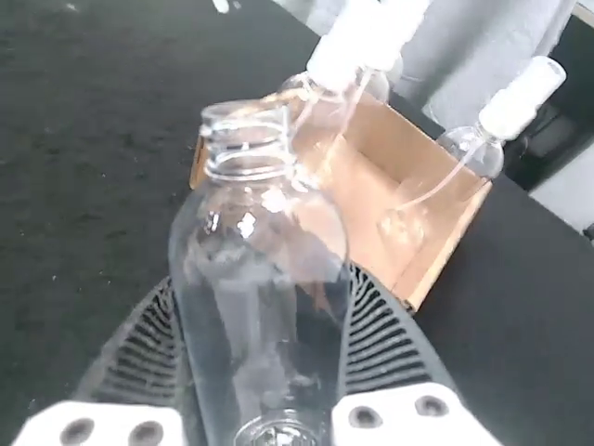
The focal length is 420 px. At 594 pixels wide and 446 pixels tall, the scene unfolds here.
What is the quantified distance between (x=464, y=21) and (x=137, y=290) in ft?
1.715

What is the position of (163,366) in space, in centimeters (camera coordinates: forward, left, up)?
(9.4, 2.8, -3.3)

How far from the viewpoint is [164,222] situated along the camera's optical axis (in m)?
0.256

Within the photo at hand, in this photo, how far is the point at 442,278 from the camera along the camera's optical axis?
311mm

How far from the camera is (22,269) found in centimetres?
21.2

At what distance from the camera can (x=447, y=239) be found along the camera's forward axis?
25.9 cm

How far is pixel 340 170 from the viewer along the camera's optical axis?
341 mm

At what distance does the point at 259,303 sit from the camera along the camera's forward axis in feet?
0.327

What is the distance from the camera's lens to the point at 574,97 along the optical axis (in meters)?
1.258

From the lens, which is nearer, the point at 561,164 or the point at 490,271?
the point at 490,271

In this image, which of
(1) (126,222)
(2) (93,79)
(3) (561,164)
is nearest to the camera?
(1) (126,222)

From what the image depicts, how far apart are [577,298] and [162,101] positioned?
1.221 feet

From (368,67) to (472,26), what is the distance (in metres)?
0.379

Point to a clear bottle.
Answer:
[261, 325]

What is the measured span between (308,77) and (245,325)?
159mm

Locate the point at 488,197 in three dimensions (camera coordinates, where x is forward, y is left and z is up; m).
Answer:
(0.399, -0.185, 0.019)

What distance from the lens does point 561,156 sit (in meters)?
1.408

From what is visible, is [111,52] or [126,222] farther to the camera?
[111,52]
